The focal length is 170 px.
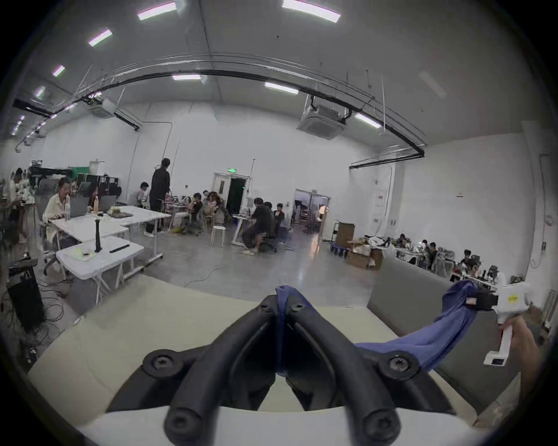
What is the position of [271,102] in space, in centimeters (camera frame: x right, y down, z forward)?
(-34.1, -493.5, 561.8)

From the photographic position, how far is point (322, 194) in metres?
7.164

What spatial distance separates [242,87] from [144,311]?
6928 mm

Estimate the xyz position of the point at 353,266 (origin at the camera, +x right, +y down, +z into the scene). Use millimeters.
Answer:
(2154, 1250, 4406)

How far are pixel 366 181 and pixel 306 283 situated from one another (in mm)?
6767

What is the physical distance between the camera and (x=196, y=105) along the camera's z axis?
5633mm

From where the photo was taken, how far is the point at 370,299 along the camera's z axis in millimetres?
1233

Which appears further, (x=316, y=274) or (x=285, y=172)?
(x=285, y=172)

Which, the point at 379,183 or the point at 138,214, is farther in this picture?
the point at 379,183

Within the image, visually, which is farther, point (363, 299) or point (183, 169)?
point (183, 169)

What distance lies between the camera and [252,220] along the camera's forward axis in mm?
3877

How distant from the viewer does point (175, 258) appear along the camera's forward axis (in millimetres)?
2518

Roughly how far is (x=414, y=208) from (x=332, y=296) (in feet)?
20.617

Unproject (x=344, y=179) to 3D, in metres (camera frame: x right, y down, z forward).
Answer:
(3.060, -2.090, 7.227)

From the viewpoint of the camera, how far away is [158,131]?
5452 millimetres

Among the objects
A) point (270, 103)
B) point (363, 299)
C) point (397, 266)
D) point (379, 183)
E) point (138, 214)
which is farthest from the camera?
point (379, 183)

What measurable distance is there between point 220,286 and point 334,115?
4.035m

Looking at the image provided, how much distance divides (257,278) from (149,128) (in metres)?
8.279

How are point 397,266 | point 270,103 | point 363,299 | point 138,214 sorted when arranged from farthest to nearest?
1. point 270,103
2. point 363,299
3. point 138,214
4. point 397,266

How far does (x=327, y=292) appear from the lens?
2.616m

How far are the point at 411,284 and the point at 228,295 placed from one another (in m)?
1.989

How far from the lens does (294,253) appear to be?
464.7cm

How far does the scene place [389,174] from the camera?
6570mm
